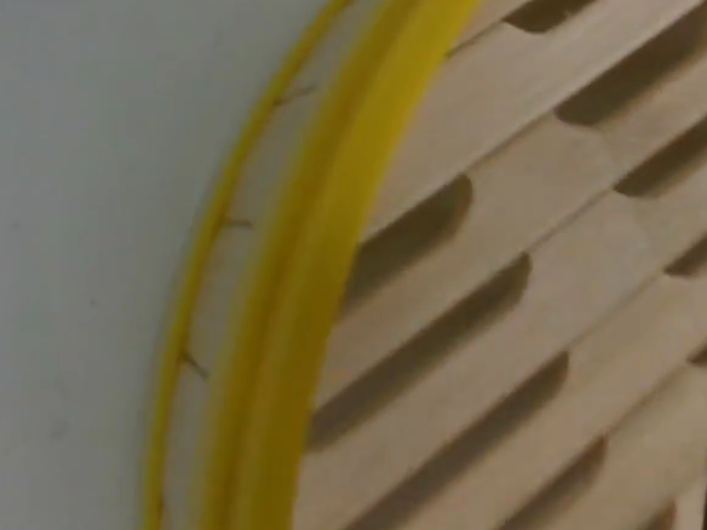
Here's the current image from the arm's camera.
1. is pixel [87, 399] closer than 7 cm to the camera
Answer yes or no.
no
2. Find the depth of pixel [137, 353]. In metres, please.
0.174 m
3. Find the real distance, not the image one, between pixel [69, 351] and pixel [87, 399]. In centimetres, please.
0.8 cm
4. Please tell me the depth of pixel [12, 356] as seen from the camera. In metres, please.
0.169 m
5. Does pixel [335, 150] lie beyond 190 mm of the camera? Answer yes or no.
no
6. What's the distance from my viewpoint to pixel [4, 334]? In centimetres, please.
16.9 cm
